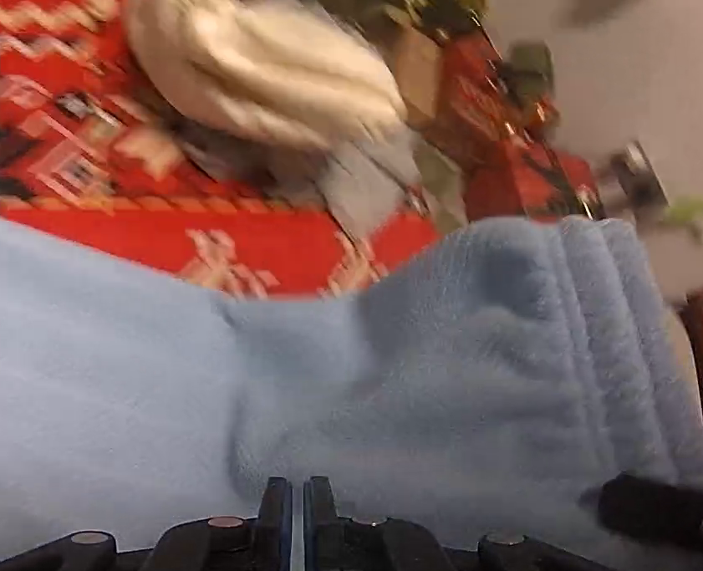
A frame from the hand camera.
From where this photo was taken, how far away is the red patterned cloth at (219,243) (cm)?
39.6 centimeters
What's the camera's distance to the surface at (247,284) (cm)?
39.5 centimeters
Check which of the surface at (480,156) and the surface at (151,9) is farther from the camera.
The surface at (480,156)
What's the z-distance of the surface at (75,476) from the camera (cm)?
27.6 centimeters
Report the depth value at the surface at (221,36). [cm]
32.1 centimeters
